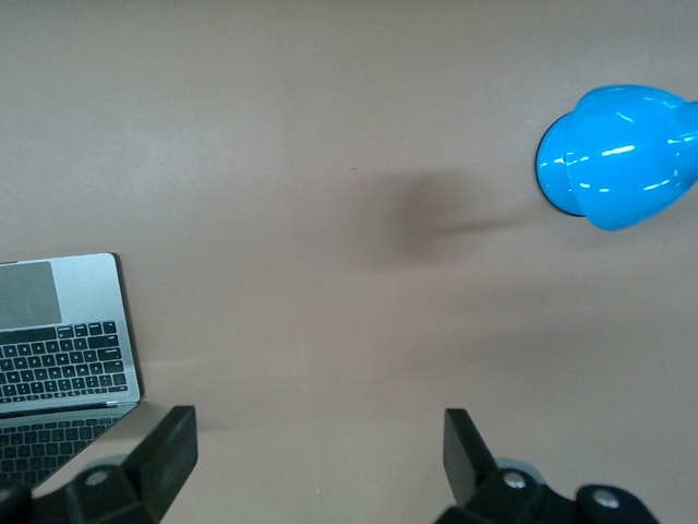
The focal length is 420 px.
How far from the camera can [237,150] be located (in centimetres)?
54.6

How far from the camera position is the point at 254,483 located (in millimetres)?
614

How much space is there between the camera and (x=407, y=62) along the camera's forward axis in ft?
1.754

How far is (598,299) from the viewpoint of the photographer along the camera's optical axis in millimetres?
583

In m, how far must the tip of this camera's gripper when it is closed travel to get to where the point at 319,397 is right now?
0.453

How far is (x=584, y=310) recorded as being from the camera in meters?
0.585

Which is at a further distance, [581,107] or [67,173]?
[67,173]

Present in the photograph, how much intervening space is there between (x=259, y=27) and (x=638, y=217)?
472 millimetres

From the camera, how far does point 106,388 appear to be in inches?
22.94

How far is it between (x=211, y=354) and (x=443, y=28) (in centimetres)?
52.7

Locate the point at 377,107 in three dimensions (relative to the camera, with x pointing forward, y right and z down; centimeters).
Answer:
(54.2, 3.4, -20.1)

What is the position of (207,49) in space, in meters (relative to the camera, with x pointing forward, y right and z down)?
(0.527, -0.181, -0.269)

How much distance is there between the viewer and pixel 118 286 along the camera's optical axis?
22.12 inches

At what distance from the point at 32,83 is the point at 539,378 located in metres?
0.780

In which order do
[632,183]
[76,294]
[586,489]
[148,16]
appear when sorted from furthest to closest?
[76,294]
[148,16]
[632,183]
[586,489]

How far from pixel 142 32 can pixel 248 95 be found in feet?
0.494

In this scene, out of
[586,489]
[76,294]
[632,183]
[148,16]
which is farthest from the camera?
[76,294]

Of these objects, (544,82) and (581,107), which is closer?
(581,107)

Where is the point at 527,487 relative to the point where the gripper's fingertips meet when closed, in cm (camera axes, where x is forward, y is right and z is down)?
(-6.4, 5.3, -0.6)

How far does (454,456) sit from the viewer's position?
13.4cm

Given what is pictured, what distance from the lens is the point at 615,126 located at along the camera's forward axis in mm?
317

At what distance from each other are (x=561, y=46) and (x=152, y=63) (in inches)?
20.51

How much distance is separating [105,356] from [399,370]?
1.336ft

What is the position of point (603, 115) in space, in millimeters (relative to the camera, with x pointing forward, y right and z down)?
(322, 194, -114)

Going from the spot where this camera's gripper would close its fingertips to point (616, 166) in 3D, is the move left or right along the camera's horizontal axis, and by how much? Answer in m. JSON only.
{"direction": "right", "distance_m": 0.213}

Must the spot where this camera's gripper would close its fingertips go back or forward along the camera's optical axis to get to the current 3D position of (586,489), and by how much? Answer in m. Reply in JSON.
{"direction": "back", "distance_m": 0.066}

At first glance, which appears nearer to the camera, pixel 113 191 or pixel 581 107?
pixel 581 107
